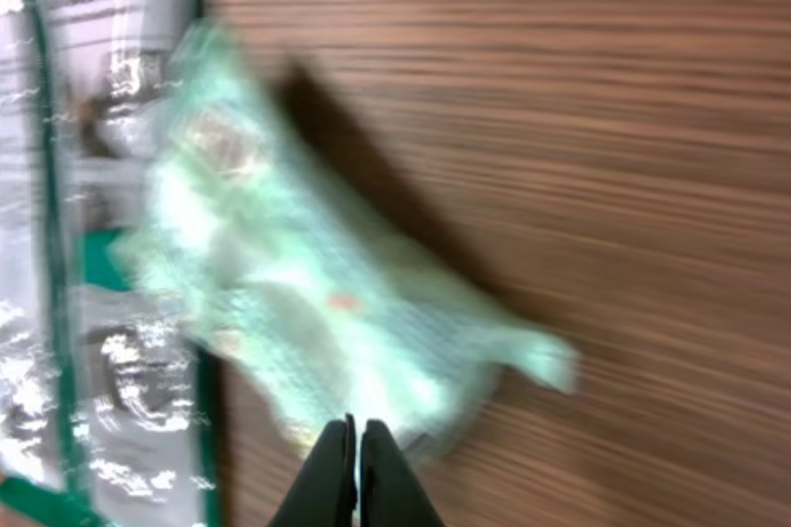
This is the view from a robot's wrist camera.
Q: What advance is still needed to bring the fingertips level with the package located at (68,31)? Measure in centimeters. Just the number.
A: 12
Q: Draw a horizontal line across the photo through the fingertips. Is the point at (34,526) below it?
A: Yes.
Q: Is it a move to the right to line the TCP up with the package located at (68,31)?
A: No.
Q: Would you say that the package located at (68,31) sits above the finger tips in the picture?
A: Yes.
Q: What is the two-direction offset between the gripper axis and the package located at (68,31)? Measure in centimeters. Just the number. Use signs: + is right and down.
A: [-10, -7]
